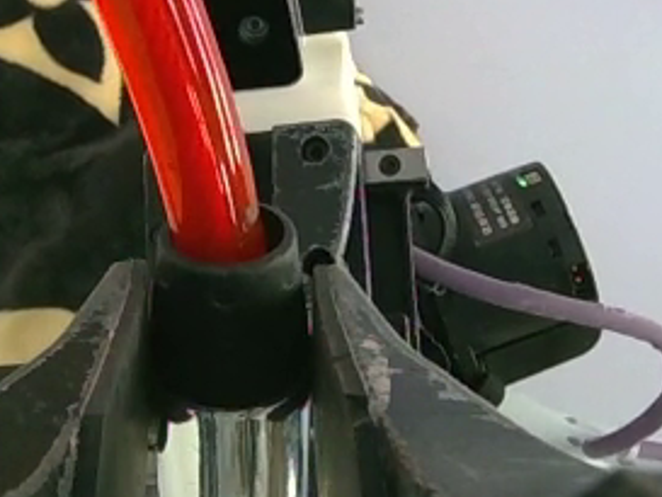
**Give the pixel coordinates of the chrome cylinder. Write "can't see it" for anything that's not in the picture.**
[236, 493]

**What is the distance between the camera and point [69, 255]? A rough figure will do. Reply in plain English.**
The estimated depth of point [69, 255] from the camera is 50 cm.

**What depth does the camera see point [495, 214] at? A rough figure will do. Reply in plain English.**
The depth of point [495, 214] is 32 cm.

